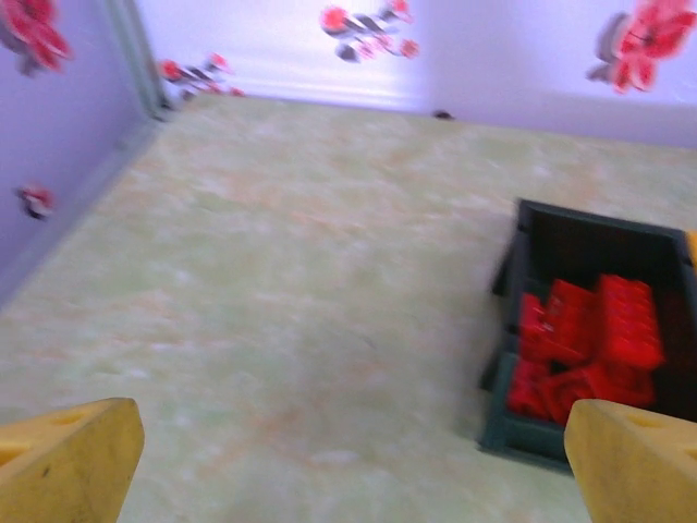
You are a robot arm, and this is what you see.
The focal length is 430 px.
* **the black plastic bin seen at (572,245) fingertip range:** 29.1 cm
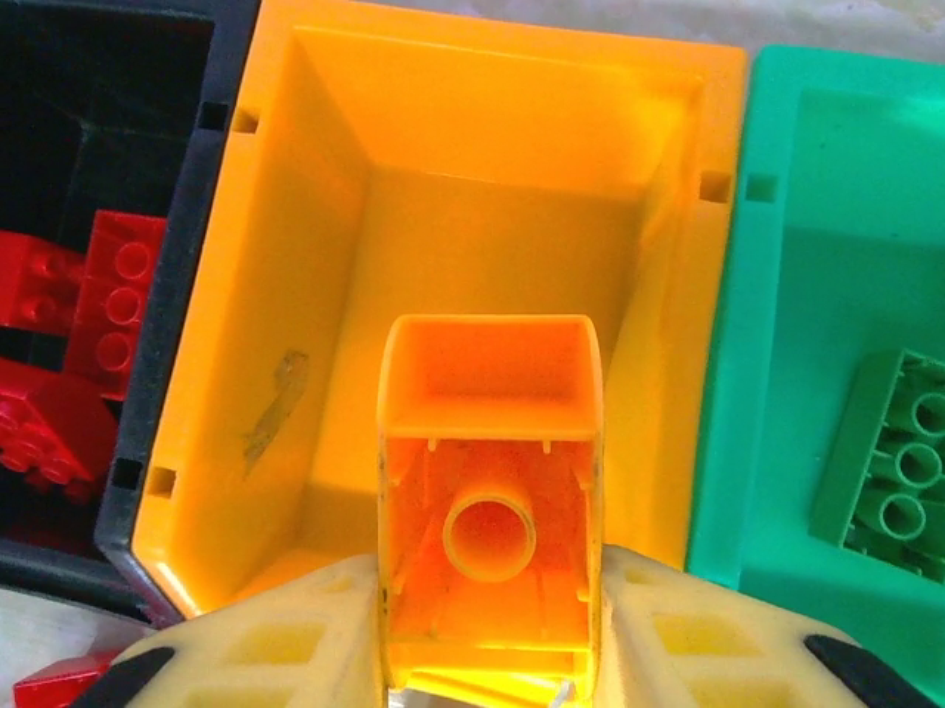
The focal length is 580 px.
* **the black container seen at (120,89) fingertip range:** 20.1 cm
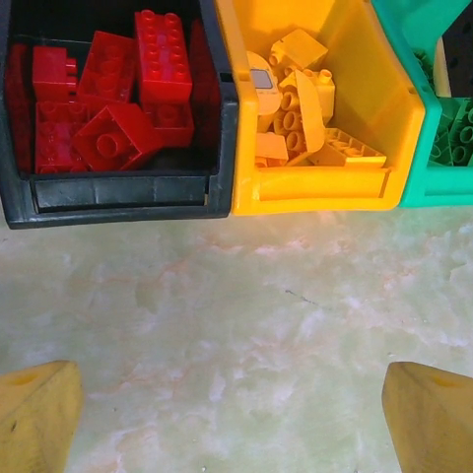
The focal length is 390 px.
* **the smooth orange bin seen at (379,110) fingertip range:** 23.5 cm
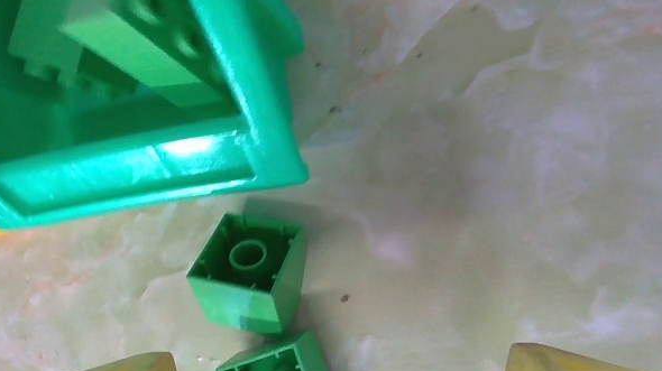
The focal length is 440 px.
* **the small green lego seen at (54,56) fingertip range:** 14.9 cm
